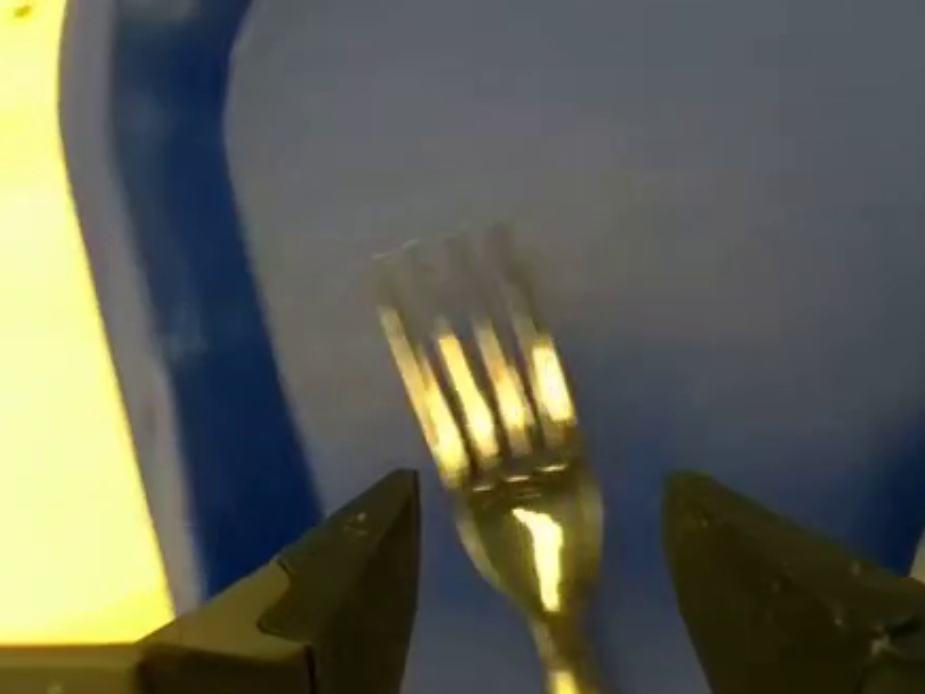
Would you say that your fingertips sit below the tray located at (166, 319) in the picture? Yes.
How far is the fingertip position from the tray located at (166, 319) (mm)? The tray located at (166, 319) is located 73 millimetres from the end effector's fingertips.
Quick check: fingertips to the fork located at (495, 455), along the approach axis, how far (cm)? The forward offset of the fork located at (495, 455) from the gripper's fingertips along the gripper's pointing direction is 1.7 centimetres.
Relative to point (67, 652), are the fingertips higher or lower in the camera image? In the camera image, the fingertips appear higher than point (67, 652).
